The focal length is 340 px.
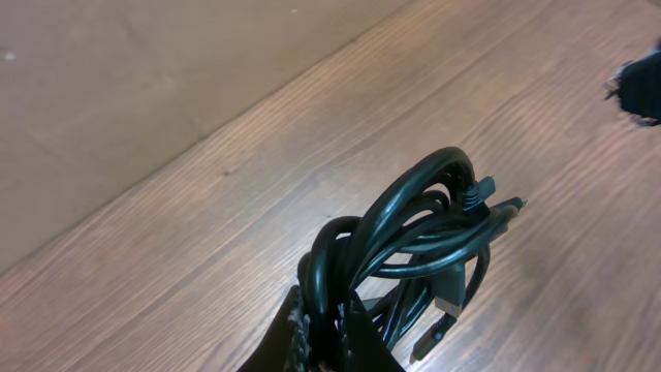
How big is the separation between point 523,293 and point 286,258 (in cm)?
28.7

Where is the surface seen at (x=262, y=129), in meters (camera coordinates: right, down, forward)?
(-0.104, -0.086, 0.508)

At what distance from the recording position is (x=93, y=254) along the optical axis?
44.0 centimetres

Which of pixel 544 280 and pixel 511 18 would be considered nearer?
pixel 544 280

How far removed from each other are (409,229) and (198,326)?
37.2cm

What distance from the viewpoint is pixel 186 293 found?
413mm

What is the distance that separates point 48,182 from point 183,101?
0.182 meters

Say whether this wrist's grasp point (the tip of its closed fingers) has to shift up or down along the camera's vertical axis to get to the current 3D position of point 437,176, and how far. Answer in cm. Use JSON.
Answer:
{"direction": "up", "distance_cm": 3.7}

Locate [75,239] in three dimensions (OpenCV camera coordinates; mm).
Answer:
(-346, 71, 450)

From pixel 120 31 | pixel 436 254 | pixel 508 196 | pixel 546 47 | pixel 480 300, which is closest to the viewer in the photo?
pixel 436 254

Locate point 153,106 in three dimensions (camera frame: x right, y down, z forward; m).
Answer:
(-0.222, -0.099, 0.417)

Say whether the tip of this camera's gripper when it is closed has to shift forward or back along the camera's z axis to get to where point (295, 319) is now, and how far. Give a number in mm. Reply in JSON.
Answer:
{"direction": "back", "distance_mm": 23}

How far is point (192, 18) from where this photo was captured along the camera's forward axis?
1.223 ft

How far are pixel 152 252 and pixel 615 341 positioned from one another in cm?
55.9

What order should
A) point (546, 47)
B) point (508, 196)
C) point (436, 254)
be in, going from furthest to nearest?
point (546, 47) > point (508, 196) > point (436, 254)

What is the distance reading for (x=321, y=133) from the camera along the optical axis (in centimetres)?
50.0

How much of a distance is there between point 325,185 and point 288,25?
22.9 centimetres

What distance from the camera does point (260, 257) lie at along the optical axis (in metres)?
0.427

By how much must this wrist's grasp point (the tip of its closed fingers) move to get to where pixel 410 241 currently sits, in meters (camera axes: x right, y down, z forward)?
(0.026, -0.016, 0.013)

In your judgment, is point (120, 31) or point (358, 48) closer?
point (120, 31)

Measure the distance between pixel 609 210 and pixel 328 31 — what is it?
0.466m

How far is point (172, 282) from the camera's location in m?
0.420

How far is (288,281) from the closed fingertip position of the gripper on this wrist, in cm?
33.3

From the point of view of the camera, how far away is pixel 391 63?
0.550 m

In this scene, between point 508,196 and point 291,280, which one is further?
point 508,196

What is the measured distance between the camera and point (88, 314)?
40.8 cm

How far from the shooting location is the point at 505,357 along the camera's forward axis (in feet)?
1.205
